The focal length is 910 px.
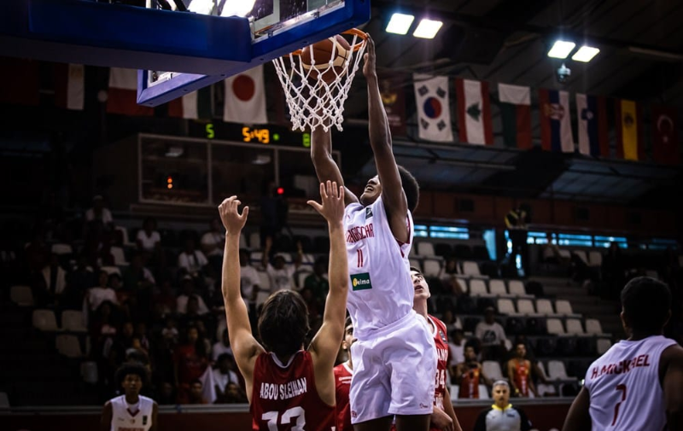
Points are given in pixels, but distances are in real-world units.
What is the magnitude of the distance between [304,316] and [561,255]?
20.5 metres

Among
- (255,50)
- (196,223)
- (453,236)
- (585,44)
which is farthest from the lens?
(453,236)

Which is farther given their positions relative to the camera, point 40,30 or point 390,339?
point 390,339

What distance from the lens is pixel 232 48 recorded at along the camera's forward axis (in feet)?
14.9

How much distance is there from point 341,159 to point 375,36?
5.25 metres

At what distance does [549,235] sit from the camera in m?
23.9

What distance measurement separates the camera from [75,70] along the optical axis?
48.3ft

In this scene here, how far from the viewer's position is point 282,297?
373 cm

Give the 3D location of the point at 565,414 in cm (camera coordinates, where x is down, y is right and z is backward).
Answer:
(289, 326, -1318)

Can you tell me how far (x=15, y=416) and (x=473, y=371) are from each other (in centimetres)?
658

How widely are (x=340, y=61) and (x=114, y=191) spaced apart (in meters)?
14.8

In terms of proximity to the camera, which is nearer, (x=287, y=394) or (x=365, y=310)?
(x=287, y=394)

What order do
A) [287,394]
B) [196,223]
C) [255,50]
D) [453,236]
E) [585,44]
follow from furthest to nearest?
[453,236]
[196,223]
[585,44]
[255,50]
[287,394]

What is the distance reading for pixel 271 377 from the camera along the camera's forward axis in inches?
144

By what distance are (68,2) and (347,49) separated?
6.04 feet

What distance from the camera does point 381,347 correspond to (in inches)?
195

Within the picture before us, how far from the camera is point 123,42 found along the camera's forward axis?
4.29m

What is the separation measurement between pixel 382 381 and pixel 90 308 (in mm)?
8887

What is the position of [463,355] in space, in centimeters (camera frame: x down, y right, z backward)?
(225, 195, -1454)

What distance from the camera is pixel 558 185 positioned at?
28.0 metres

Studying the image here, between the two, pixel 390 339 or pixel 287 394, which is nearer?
pixel 287 394

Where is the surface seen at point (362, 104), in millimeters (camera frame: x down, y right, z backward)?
(-2664, 502, -21750)

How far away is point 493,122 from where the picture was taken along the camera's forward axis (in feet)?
76.3
